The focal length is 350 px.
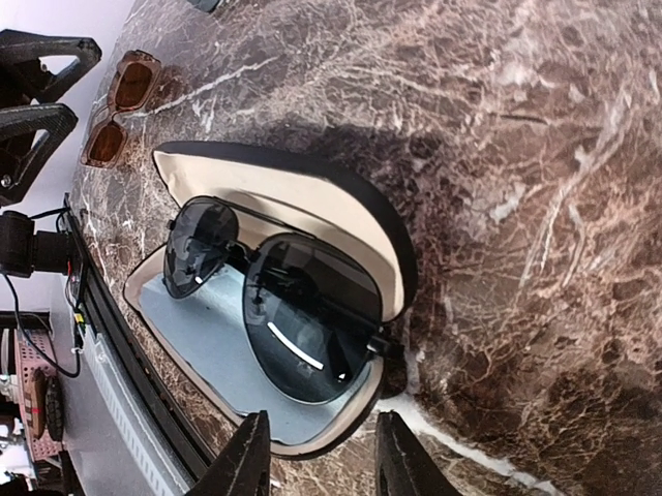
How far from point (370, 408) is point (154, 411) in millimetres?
229

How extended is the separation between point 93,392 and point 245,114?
39.6 centimetres

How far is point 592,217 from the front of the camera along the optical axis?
0.088 meters

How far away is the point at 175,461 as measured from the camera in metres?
0.228

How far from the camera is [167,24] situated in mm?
329

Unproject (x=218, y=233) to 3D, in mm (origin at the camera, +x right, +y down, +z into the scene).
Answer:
(-45, -7, 151)

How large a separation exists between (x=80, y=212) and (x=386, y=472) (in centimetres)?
56.3

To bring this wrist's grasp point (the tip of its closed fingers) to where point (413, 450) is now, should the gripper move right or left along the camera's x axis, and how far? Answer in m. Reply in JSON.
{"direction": "right", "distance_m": 0.021}

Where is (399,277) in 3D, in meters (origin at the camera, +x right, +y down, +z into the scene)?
(0.023, 0.008, 0.100)

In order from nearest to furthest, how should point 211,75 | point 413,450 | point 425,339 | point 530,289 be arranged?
point 413,450
point 530,289
point 425,339
point 211,75

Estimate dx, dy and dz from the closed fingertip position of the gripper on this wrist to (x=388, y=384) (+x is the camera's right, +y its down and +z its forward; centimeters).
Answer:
(2.6, 0.1, 3.5)

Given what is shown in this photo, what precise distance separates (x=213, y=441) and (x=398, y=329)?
15.2cm

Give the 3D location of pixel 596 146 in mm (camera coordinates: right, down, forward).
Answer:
(89, -33, 87)

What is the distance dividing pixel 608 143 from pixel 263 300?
0.132 metres

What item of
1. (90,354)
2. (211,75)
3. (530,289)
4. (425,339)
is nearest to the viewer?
(530,289)

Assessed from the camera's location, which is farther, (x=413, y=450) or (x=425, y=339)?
(x=425, y=339)

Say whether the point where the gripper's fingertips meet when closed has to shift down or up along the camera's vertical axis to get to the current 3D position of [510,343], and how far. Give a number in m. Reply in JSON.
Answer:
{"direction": "up", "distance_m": 0.021}

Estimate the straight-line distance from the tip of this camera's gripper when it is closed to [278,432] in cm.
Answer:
2.4

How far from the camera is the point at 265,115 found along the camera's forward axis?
0.190 m

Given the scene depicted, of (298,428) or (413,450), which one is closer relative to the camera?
(413,450)

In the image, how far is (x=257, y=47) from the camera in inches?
8.04

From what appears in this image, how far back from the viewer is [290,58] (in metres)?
0.181

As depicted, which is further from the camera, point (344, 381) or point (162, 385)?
point (162, 385)

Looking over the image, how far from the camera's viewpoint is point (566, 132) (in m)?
0.094

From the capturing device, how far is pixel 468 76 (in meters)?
0.117

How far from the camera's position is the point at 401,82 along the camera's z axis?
136 mm

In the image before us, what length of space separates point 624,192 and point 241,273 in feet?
0.496
